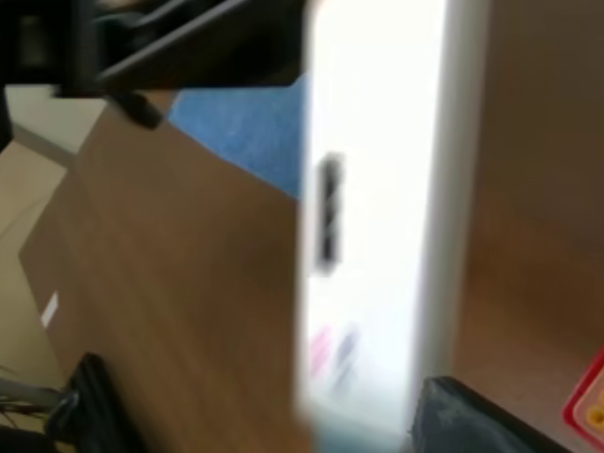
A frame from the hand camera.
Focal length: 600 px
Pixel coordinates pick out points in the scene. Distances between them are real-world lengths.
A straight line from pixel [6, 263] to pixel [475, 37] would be 157.3 cm long.
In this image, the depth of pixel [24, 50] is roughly 14.5 cm.
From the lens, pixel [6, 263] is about 145.4 cm away.
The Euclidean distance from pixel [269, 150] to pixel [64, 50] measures 40.8 cm.
